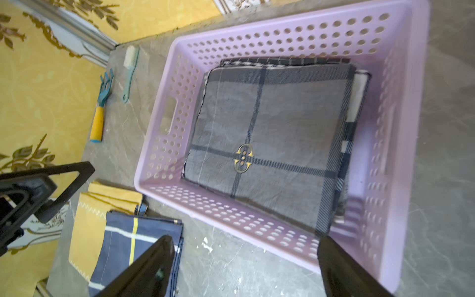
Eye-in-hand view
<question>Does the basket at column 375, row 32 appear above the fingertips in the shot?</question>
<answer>Yes.</answer>
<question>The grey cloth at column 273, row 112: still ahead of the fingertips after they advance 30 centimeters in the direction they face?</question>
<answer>No.</answer>
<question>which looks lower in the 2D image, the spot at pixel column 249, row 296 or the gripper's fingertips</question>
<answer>The spot at pixel column 249, row 296.</answer>
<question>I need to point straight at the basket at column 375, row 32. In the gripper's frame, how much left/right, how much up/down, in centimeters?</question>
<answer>Right: 15.2 centimeters, then up: 11.5 centimeters.</answer>
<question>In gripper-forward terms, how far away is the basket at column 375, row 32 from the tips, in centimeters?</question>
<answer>16.7 centimeters.</answer>
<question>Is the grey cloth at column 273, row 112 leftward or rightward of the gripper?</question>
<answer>Right.</answer>
